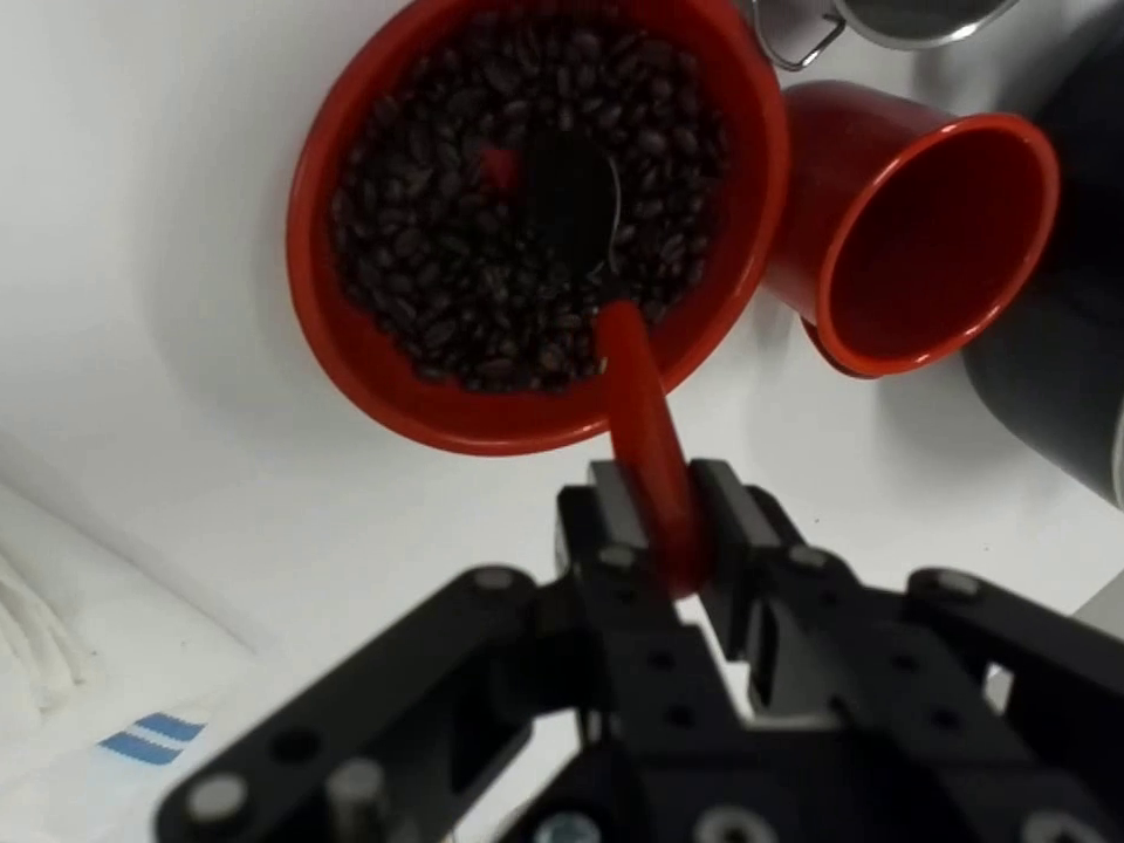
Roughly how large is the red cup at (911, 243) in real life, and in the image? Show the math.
Actual size ≈ 8.8 cm
Endpoints: (897, 372), (926, 107)
Size in the image = √((926 - 897)² + (372 - 107)²) = 267 px
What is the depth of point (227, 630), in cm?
38.0
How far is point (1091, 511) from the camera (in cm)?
56.1
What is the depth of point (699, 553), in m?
0.148
